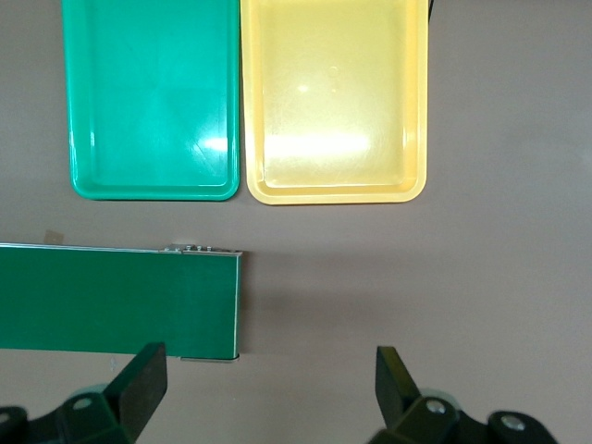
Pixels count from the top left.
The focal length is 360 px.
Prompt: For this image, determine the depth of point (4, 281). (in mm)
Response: 499 mm.

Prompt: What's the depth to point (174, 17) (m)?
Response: 0.531 m.

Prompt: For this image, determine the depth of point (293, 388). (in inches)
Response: 22.9 in.

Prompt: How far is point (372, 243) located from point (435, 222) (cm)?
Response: 10.3 cm.

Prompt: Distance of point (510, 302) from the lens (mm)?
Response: 569 mm.

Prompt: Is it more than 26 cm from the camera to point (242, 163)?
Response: Yes.

